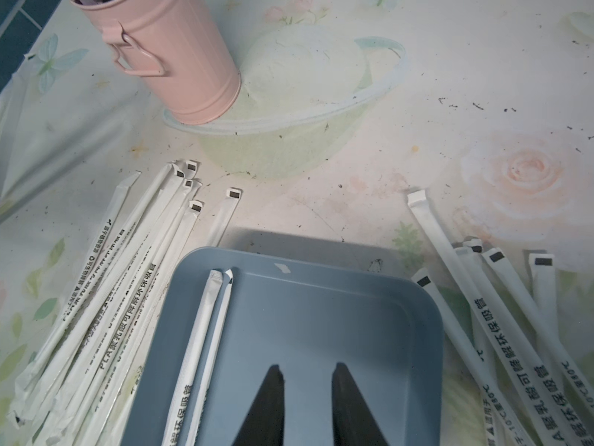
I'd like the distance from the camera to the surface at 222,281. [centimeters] 21.6 centimeters, roughly.
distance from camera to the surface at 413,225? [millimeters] Roughly 208 millimeters.
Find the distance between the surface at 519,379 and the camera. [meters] Maybe 0.153 meters.
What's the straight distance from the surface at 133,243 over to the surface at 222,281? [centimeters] Just about 11.1 centimeters.
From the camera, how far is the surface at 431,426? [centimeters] Close to 14.0 centimeters.
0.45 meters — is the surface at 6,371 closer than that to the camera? Yes
